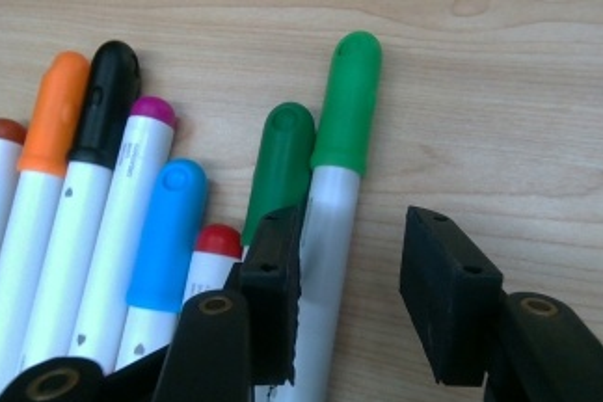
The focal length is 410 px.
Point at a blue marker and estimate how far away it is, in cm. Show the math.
Pixel: (174, 218)
Edges: (137, 260), (187, 272)
Size in pixels = √((187 - 137)² + (272 - 260)²) = 51 px
True size ≈ 1.6 cm
Depth = focal length × true size / size in pixels = 410 × 1.6 / 51 = 12.9 cm
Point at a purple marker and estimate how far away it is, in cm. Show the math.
Pixel: (146, 144)
Edges: (101, 228), (139, 237)
Size in pixels = √((139 - 101)² + (237 - 228)²) = 39 px
True size ≈ 1.2 cm
Depth = focal length × true size / size in pixels = 410 × 1.2 / 39 = 12.6 cm
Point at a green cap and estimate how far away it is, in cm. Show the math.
Pixel: (352, 88)
Edges: (327, 97), (375, 105)
Size in pixels = √((375 - 327)² + (105 - 97)²) = 49 px
True size ≈ 1.5 cm
Depth = focal length × true size / size in pixels = 410 × 1.5 / 49 = 12.6 cm
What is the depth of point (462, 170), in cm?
12.6
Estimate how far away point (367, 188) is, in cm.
13.0
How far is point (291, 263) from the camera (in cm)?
7.9
